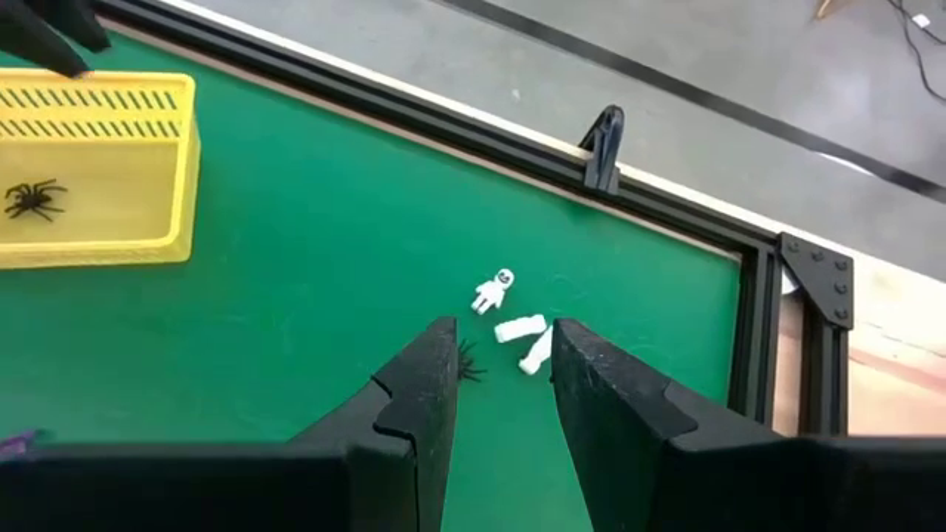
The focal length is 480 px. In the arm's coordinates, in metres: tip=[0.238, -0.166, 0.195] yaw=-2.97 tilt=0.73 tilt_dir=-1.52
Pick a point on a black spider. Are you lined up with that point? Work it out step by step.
Black spider: pixel (31, 198)
Spot straight below the gripper: (452, 408)
Offset right in the picture: about -0.270 m
Offset up in the picture: about 0.122 m
Picture right, in the arm's axes = (cos(yaw), sin(yaw)) = (cos(-2.97), sin(-2.97)) = (-0.985, -0.171)
Picture up, in the arm's axes = (-sin(yaw), cos(yaw)) = (0.171, -0.985)
Move = offset right * picture right + offset up * picture up = -0.270 * (-0.985, -0.171) + 0.122 * (0.171, -0.985) = (0.287, -0.074) m
Target = tip + move = (0.238, -0.166) + (0.287, -0.074) = (0.525, -0.240) m
Length of the move = sqrt(0.287^2 + (-0.074)^2) = 0.296 m
Lined up (within 0.02 m)? 0.296 >= 0.02, so no
